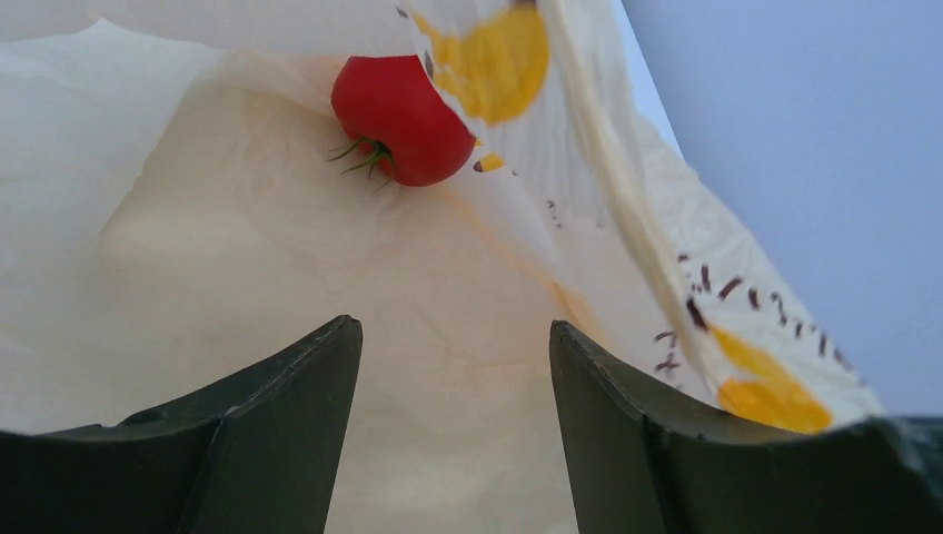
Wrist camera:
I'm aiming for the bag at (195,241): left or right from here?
Left.
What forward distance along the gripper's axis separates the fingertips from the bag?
Approximately 2.6 inches.
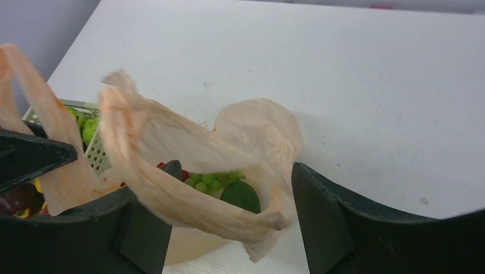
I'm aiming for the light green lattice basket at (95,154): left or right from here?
Left.
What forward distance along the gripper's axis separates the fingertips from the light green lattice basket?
Approximately 7.8 inches.
